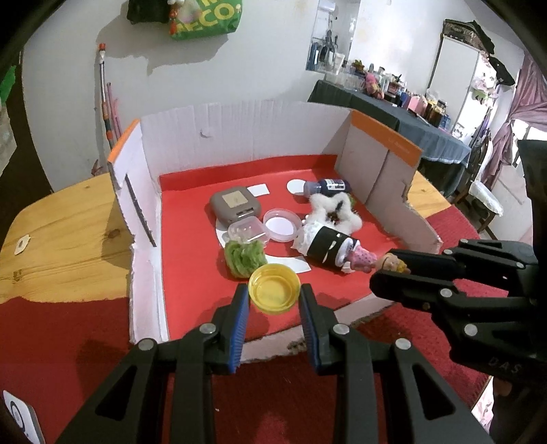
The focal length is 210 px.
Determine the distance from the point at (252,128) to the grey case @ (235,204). 0.100 metres
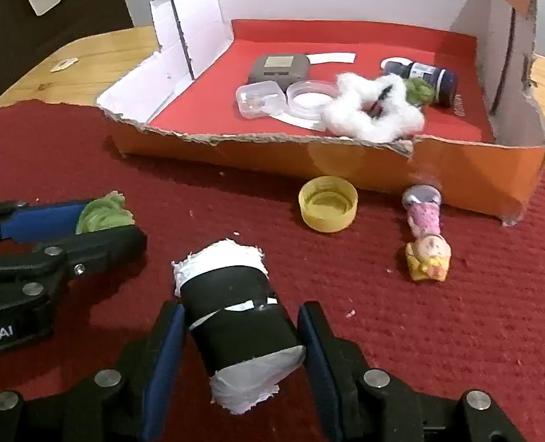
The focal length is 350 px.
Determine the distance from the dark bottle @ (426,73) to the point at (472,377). 0.206 metres
